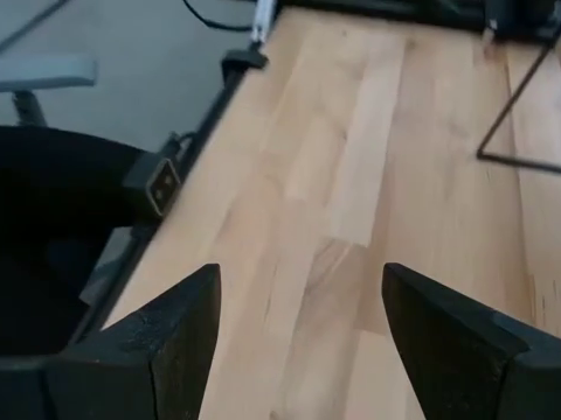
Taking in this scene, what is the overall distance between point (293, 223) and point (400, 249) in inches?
3.97

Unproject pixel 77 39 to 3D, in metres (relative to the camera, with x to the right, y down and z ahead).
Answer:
(-1.119, -0.945, 2.071)

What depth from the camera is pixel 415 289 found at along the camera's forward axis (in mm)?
88

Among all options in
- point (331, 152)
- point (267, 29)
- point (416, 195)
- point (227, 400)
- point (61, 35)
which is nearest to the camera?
point (227, 400)

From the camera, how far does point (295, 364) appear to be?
0.957 ft

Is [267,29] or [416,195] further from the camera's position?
[267,29]

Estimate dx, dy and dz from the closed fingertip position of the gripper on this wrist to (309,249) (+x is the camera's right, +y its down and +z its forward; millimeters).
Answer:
(18, 16, 242)

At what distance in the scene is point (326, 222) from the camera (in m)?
0.369

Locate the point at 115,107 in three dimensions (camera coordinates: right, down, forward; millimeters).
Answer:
(-759, -469, 1730)

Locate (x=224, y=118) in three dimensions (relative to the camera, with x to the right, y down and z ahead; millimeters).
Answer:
(-66, -109, 454)

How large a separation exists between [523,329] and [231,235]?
304mm

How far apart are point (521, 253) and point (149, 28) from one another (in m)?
2.273

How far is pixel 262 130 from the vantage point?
1.455ft

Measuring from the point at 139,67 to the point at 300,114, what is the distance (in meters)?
1.739

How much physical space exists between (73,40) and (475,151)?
229.5 cm

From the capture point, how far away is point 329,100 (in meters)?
0.475

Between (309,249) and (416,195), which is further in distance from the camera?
(416,195)

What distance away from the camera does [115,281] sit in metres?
0.326

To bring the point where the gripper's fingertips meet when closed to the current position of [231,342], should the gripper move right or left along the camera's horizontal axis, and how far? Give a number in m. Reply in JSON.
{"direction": "left", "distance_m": 0.046}

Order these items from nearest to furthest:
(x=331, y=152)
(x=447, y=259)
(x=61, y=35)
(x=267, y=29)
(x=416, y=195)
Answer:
1. (x=447, y=259)
2. (x=416, y=195)
3. (x=331, y=152)
4. (x=267, y=29)
5. (x=61, y=35)

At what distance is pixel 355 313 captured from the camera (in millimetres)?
317

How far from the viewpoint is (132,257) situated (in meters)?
0.341

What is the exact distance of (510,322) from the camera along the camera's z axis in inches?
2.81

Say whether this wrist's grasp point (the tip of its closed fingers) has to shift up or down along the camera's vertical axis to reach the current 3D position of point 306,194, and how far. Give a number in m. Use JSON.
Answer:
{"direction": "up", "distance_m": 0.035}

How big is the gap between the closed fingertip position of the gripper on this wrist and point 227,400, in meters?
0.210

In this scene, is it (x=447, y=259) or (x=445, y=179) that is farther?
(x=445, y=179)

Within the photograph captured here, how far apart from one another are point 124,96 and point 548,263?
5.987 ft
